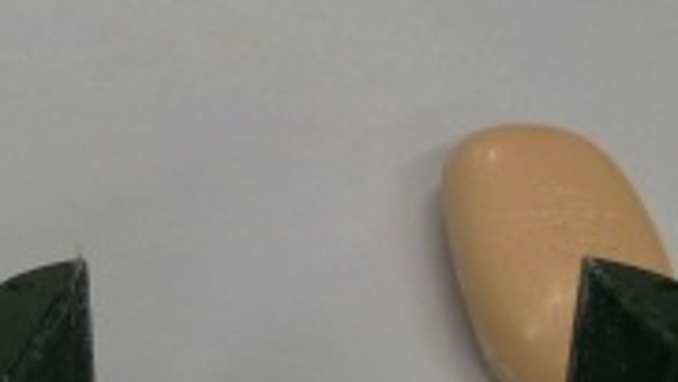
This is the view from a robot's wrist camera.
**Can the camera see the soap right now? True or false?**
True.

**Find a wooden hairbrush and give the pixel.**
I can't tell, because I don't see any wooden hairbrush.

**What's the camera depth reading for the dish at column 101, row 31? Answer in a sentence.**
I can't find the dish in this picture.

